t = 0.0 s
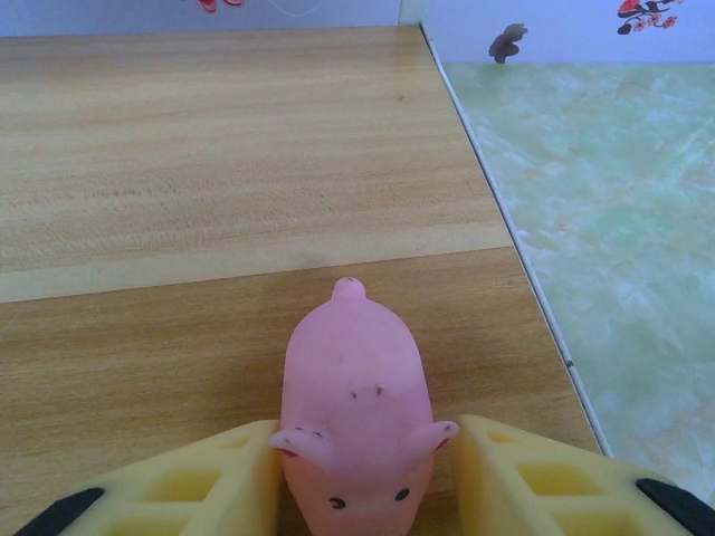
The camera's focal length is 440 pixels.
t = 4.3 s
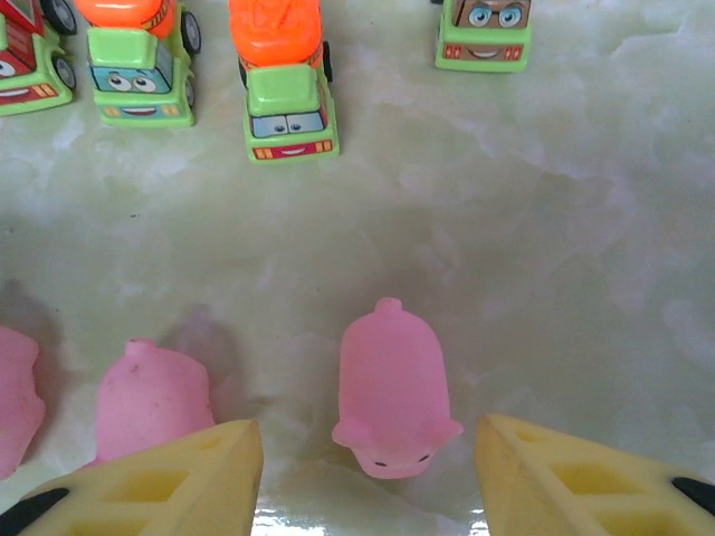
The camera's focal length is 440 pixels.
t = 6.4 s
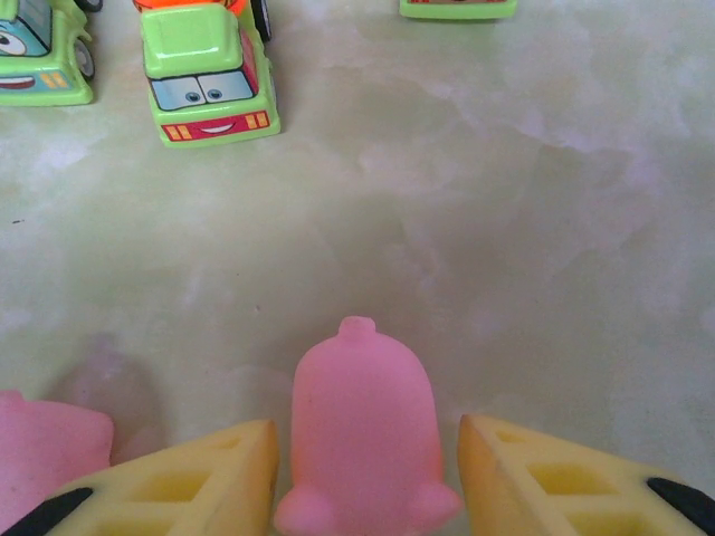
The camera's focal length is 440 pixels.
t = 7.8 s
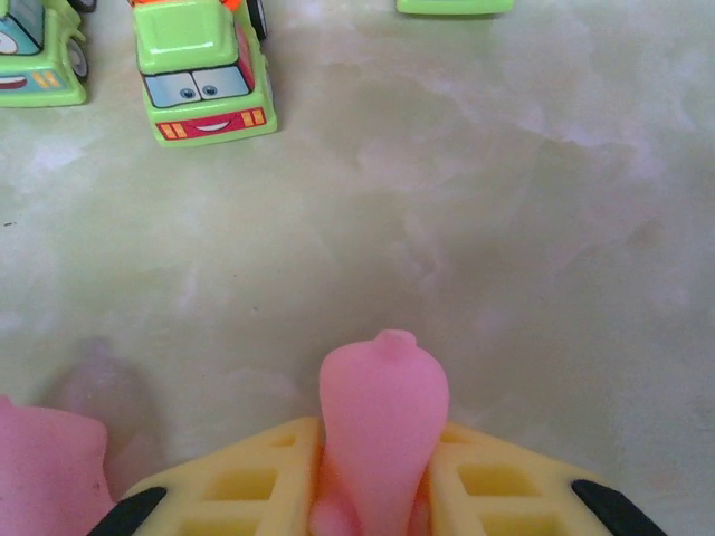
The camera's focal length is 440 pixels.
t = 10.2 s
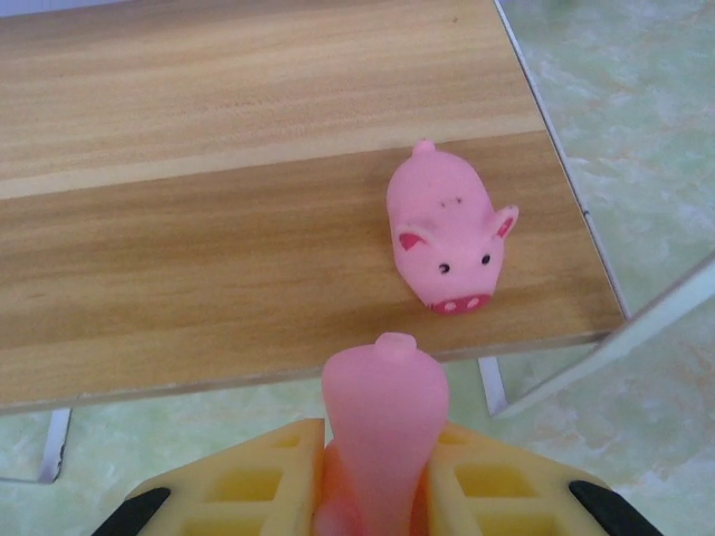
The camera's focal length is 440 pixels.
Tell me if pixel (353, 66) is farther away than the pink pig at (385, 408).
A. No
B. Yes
B. Yes
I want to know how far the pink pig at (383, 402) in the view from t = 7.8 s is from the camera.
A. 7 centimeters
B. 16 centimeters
A. 7 centimeters
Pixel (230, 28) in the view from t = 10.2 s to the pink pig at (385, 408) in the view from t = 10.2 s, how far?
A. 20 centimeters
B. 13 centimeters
A. 20 centimeters
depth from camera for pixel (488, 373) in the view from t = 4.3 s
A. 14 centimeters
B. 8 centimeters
A. 14 centimeters
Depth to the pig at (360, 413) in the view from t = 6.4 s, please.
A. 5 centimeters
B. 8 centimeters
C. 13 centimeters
B. 8 centimeters
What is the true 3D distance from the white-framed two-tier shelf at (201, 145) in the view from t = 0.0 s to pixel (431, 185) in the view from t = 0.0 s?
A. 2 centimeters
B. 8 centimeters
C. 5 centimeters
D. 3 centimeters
B. 8 centimeters
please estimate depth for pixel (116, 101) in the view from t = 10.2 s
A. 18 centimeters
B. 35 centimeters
A. 18 centimeters
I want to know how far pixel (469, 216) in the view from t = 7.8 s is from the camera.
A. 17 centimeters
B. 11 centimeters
B. 11 centimeters
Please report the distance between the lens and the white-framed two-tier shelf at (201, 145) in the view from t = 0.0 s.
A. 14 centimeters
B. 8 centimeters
A. 14 centimeters
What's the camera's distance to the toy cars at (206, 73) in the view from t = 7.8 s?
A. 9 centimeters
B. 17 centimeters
A. 9 centimeters
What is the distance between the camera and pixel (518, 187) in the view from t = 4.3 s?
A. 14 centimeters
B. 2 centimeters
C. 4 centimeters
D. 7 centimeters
A. 14 centimeters
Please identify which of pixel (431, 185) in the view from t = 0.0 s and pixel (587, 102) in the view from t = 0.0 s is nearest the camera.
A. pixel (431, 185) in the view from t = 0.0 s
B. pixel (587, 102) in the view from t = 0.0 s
A. pixel (431, 185) in the view from t = 0.0 s
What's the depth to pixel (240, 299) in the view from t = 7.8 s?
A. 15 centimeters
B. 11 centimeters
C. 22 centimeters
B. 11 centimeters
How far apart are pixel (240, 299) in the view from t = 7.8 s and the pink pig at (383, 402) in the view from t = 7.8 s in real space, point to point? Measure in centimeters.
5 centimeters
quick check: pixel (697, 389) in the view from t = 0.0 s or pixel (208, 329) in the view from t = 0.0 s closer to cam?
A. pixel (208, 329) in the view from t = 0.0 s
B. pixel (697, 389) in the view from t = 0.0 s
A. pixel (208, 329) in the view from t = 0.0 s
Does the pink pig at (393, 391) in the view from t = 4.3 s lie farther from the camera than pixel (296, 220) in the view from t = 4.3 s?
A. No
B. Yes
A. No
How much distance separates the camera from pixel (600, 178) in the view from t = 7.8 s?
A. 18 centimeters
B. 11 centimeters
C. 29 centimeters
B. 11 centimeters
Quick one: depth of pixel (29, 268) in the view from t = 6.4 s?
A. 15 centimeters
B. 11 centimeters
B. 11 centimeters
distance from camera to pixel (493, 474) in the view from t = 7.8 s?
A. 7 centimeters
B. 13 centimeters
A. 7 centimeters
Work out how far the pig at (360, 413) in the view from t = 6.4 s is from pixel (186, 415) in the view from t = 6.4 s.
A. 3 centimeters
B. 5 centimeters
B. 5 centimeters
